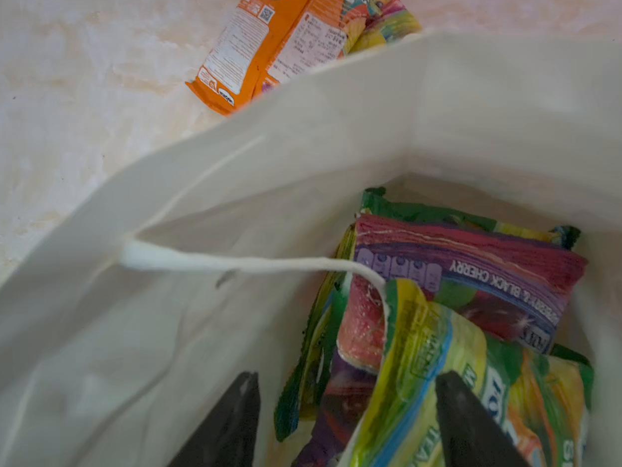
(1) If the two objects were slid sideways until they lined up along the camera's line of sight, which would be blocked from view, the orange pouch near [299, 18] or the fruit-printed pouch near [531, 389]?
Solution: the orange pouch
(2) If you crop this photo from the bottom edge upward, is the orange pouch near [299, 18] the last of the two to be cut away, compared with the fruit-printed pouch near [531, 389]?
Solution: yes
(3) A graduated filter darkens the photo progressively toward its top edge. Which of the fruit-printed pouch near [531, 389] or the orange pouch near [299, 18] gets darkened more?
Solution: the orange pouch
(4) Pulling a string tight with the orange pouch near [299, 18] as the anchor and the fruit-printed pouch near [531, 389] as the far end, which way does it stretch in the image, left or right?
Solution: right
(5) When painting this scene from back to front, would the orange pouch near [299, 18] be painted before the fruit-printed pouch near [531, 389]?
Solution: yes
